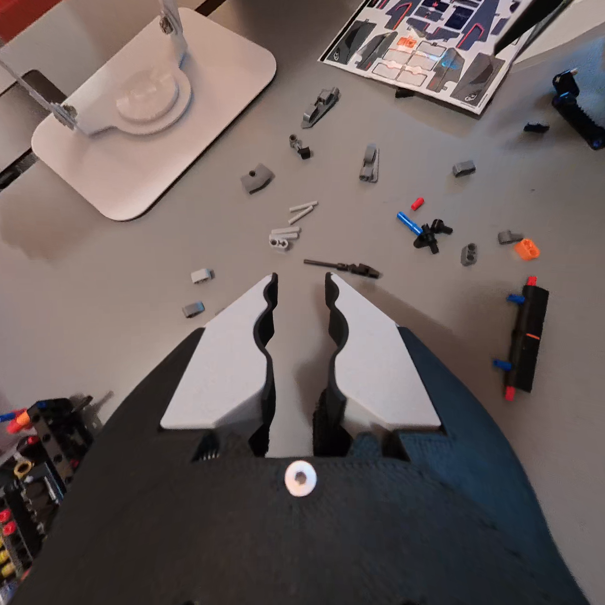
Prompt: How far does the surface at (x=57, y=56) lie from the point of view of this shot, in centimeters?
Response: 28.8 cm

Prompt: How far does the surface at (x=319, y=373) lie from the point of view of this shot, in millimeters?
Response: 185 mm

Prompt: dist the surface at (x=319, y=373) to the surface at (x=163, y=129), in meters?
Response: 0.269 m

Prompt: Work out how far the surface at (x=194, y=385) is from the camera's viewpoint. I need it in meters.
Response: 0.072 m

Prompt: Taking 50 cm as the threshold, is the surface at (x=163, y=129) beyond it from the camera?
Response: no

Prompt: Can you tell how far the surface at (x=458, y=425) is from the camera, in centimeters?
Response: 6.2 cm

